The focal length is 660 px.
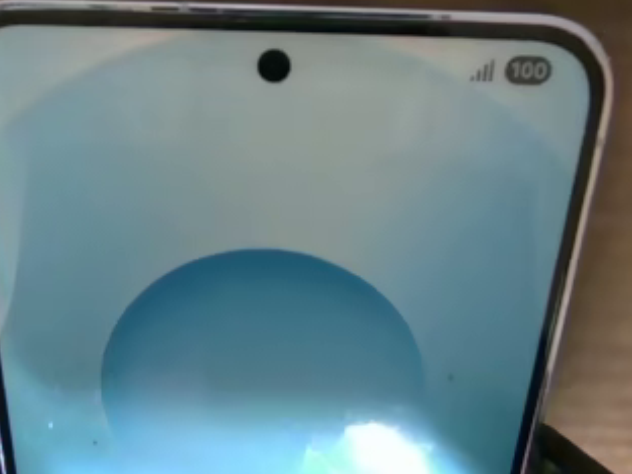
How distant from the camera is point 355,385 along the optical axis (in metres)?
0.081

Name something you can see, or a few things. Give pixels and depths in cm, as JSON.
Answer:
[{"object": "phone", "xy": [268, 276], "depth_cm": 7.5}]

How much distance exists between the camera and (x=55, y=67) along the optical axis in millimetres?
65

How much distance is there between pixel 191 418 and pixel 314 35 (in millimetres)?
48

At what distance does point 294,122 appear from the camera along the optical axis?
6.9 cm

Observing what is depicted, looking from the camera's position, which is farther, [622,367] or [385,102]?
[622,367]

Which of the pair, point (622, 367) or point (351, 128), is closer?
point (351, 128)

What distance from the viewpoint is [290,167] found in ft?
0.230

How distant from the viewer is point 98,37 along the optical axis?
0.064 meters

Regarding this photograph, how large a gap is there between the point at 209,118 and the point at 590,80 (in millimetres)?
39

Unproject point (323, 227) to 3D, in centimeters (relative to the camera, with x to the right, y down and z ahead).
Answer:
(0.1, -0.1, 7.3)

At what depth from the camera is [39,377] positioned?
78mm

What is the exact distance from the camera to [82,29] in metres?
0.064

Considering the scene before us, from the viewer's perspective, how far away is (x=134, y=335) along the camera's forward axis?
0.251 feet

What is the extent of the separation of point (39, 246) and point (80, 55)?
0.022 m

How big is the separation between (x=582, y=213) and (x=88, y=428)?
0.064 m

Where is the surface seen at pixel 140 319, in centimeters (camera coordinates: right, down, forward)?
(-2.1, 1.0, 7.6)
